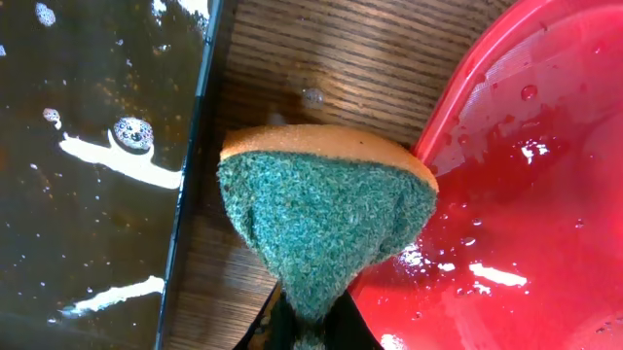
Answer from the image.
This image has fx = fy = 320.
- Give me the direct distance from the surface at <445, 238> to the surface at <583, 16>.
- Roughly 0.078 meters in a straight line.
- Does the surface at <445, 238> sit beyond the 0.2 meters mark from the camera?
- nope
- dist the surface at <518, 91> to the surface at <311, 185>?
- Just about 0.072 meters.
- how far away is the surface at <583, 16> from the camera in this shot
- Roughly 0.083 meters from the viewpoint.
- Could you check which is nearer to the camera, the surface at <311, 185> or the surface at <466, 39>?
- It's the surface at <311, 185>.
